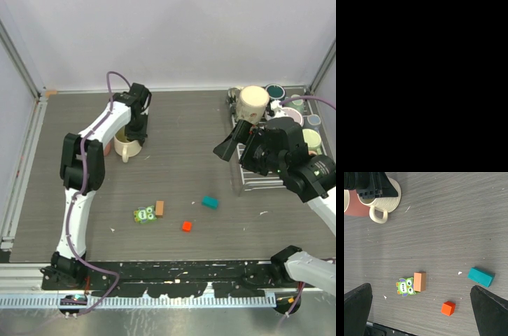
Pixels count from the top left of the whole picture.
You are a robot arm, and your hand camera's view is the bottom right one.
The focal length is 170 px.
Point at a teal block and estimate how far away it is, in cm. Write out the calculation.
Pixel: (480, 277)
Edge pixels: (469, 271), (491, 282)
Apparent span = √((491 − 469)² + (282 − 271)²) = 25 px
Actual span ≈ 5.1 cm
Distance from the camera = focal length × actual span / apparent span = 170 × 5.1 / 25 = 34.7 cm
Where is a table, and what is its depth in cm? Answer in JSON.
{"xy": [464, 219], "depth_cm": 40.1}
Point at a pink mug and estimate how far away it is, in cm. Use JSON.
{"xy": [354, 209], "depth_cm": 50.8}
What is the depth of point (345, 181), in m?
0.35
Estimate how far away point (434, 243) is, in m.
0.45
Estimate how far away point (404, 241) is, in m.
0.51
